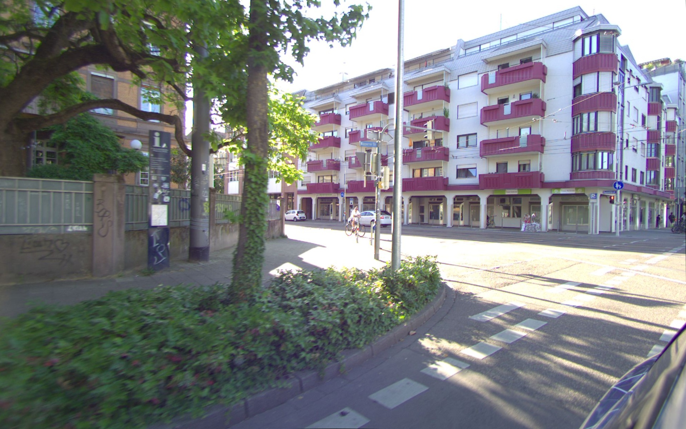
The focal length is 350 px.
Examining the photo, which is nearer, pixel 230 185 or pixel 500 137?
pixel 500 137

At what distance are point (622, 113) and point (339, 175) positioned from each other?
2812 cm

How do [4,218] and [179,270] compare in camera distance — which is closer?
[4,218]

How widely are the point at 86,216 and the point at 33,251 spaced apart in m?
0.95

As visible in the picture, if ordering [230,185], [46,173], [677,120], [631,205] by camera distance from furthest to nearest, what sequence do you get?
[230,185] → [677,120] → [631,205] → [46,173]

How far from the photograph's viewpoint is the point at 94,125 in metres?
18.9

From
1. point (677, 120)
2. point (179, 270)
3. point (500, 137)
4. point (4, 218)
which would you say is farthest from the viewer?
point (677, 120)

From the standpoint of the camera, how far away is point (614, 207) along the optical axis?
28.8 meters

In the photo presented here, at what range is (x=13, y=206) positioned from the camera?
594 cm

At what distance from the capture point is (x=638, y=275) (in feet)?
27.3

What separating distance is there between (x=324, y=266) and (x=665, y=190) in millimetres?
41843

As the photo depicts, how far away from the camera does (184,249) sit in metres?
9.22

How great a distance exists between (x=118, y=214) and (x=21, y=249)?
59.2 inches

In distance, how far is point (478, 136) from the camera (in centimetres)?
3311

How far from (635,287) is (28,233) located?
37.2 ft

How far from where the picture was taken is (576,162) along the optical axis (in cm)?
3147

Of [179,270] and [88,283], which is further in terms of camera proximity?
[179,270]

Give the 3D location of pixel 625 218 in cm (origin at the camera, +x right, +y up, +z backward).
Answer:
(2470, -65, -3056)

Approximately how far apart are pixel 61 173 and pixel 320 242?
13.2 metres

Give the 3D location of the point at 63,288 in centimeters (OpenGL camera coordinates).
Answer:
(-466, -127, -600)

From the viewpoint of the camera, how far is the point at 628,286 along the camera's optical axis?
7153mm

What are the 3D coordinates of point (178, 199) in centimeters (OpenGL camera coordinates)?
(-409, 27, -904)

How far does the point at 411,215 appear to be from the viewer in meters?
41.7
